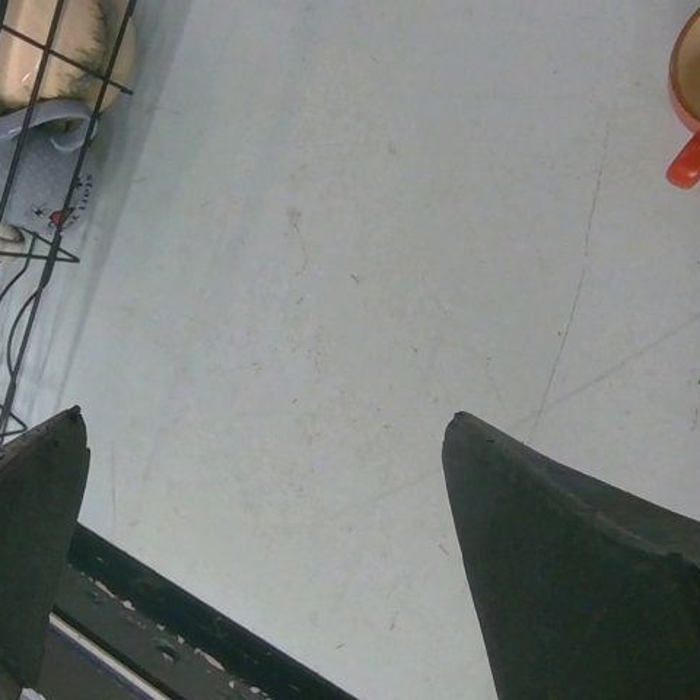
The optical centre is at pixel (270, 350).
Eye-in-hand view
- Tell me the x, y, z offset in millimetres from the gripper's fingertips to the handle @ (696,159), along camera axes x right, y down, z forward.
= [178, -96, 108]
